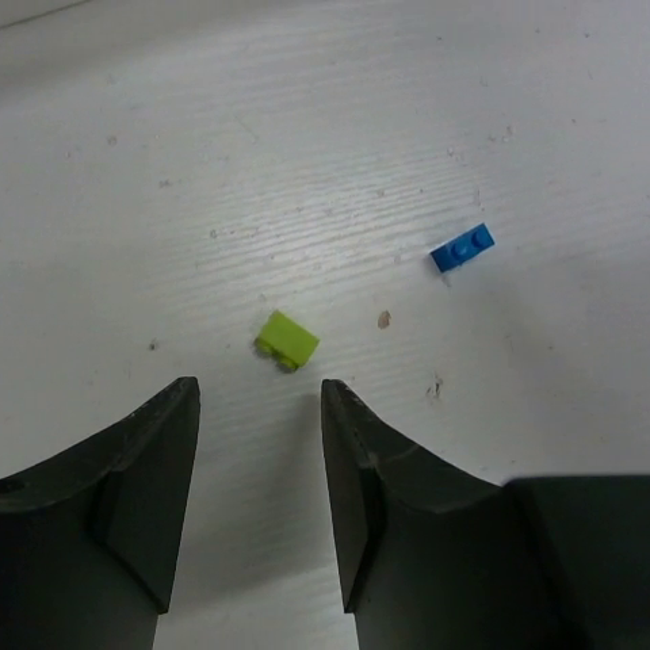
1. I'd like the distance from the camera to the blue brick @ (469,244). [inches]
~6.4 in.
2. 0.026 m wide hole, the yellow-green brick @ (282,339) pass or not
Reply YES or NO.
YES.
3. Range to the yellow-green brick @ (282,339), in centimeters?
~15.3 cm.
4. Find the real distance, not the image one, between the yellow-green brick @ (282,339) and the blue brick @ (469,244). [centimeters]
~6.5 cm.
